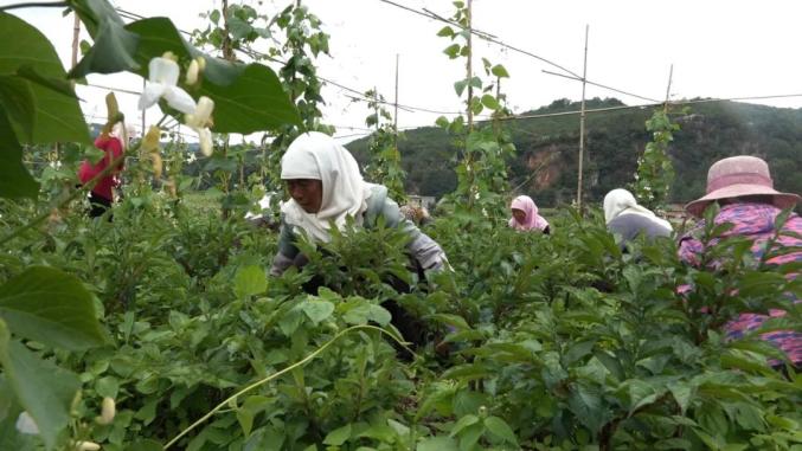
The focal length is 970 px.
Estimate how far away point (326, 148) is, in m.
3.27
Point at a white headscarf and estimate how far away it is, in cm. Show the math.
Location: (333, 180)
Edges: (310, 131), (331, 238)
Span in the image = sqrt((331 - 310)^2 + (238 - 131)^2) = 109 px
True span ≈ 36.5 cm
Distance from the camera = focal length * true span / span in the image = 970 * 36.5 / 109 = 324.8 cm
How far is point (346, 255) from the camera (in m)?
2.65
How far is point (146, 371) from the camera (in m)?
2.08
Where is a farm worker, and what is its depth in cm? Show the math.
Location: (341, 200)
Edges: (282, 158), (419, 328)
Span in the image = sqrt((419 - 282)^2 + (328 - 158)^2) = 218 px
True span ≈ 73.7 cm
Distance from the camera = focal length * true span / span in the image = 970 * 73.7 / 218 = 327.9 cm
